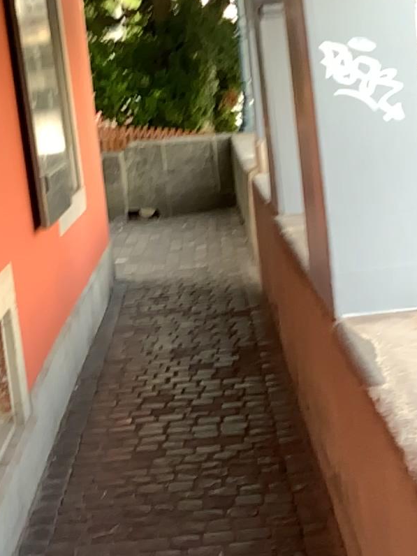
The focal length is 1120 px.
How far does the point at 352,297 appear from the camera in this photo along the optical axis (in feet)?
9.88

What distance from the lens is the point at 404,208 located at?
294cm

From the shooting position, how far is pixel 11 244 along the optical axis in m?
4.10

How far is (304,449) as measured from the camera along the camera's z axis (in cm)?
388

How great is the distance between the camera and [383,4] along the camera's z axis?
9.29 feet

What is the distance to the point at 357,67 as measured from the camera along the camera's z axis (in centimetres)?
287
